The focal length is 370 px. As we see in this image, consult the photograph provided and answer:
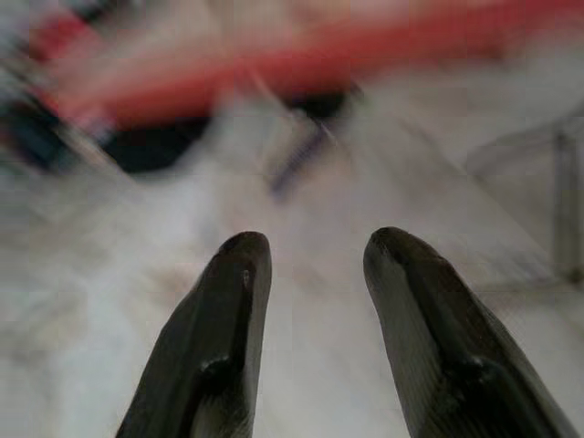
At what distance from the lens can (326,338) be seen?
88.1 centimetres

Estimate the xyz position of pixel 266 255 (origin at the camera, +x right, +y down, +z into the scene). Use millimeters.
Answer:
(-7, 9, 93)

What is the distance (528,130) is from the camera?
1032 millimetres

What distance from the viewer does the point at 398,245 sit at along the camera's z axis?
0.084 m

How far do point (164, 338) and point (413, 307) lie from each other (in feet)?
0.147

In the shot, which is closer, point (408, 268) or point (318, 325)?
point (408, 268)

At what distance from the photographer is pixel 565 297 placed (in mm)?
813

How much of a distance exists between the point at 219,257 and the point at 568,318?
0.970 meters

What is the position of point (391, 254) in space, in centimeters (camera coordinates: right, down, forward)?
(2.2, 0.8, 8.3)

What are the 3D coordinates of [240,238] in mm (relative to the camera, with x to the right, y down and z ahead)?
(-14, 5, 92)

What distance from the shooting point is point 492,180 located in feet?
3.196

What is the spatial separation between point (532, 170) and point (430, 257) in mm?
1056

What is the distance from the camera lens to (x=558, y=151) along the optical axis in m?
0.950

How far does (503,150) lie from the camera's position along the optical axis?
1021mm

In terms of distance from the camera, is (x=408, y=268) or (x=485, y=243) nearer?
(x=408, y=268)

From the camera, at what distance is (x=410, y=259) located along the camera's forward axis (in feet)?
0.249

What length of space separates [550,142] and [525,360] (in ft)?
3.730

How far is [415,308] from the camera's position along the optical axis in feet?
0.218

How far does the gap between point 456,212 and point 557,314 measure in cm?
31.3
